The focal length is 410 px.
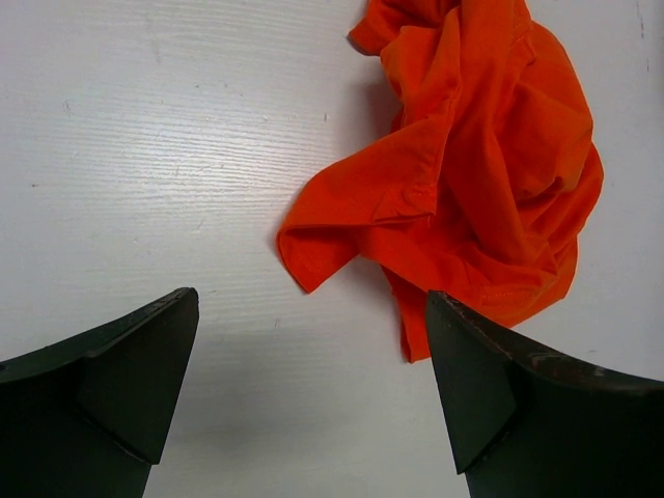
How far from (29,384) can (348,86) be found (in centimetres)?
28.3

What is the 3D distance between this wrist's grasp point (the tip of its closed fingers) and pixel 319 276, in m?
0.141

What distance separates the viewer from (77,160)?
0.809 ft

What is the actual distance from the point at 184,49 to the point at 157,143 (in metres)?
0.065

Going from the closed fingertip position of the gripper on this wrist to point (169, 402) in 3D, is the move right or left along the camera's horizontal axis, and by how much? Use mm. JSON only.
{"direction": "left", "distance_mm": 42}

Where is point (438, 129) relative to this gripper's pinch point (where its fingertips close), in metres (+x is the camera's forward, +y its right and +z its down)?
(0.072, 0.068, -0.084)

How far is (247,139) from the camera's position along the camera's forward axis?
278 millimetres

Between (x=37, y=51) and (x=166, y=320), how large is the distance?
0.221 metres

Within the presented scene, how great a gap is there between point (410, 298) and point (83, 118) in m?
0.246

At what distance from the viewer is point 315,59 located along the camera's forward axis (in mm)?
293

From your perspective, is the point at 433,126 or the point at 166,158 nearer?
the point at 433,126

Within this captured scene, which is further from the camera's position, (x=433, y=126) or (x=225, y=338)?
(x=225, y=338)

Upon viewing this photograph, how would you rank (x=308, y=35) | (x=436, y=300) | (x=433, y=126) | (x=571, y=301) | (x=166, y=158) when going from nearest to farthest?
(x=436, y=300), (x=433, y=126), (x=166, y=158), (x=308, y=35), (x=571, y=301)

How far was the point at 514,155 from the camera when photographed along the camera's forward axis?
25.0 cm

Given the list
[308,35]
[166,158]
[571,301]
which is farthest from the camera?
[571,301]

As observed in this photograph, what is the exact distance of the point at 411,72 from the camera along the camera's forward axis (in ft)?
0.788

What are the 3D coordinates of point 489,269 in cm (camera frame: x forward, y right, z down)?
(27.1, 11.0, 1.1)

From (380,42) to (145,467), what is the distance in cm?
29.7

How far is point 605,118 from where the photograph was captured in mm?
381

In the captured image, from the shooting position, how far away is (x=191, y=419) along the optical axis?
0.880ft

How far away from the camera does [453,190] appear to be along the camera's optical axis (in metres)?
0.270

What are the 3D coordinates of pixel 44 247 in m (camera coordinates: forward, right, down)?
(0.242, -0.168, -0.003)

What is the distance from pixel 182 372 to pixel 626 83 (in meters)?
0.470

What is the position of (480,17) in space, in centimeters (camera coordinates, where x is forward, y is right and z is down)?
(23.6, 9.2, -13.8)

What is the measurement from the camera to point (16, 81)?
23.7 cm

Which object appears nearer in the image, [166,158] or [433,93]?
[433,93]

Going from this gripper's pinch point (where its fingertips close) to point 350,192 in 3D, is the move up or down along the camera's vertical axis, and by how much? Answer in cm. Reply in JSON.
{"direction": "up", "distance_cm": 5.5}
